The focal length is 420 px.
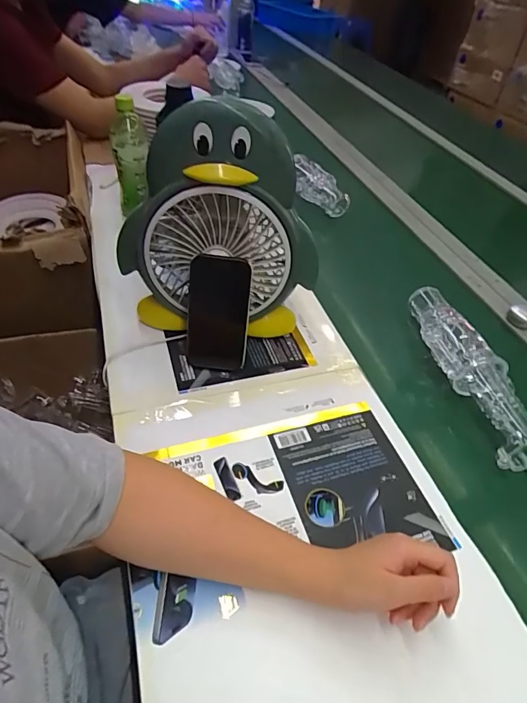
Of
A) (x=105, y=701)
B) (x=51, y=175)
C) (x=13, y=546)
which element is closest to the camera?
(x=13, y=546)

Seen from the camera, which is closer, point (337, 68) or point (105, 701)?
point (105, 701)

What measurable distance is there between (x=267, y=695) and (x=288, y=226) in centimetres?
46.7

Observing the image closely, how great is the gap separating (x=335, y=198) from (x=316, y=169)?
0.085 metres

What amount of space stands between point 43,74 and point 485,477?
132.0 centimetres

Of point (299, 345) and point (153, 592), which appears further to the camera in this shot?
point (299, 345)

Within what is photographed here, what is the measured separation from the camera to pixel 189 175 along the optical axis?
18.86 inches

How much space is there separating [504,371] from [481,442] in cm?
28.6

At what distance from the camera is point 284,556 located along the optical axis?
0.369 metres

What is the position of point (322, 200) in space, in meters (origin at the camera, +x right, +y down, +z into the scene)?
(0.128, -0.331, 0.927)

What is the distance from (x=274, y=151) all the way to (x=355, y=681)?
0.509 m

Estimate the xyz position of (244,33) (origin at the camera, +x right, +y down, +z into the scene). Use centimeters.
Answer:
(-9.1, -153.6, 204.8)

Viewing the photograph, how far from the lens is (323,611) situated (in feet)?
1.242

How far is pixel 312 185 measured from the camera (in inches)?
36.52

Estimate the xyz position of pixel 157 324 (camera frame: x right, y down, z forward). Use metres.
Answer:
(-0.152, -0.039, 0.610)

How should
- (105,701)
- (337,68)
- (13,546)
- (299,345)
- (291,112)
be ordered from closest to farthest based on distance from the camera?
(13,546) → (105,701) → (299,345) → (291,112) → (337,68)

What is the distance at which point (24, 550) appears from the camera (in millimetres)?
320

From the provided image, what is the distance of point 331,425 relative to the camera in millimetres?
529

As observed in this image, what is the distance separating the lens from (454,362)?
572 mm

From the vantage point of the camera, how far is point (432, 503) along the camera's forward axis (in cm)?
46.7

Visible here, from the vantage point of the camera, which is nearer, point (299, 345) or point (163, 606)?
point (163, 606)

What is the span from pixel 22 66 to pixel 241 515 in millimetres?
1133

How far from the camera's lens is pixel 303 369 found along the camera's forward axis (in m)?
0.586
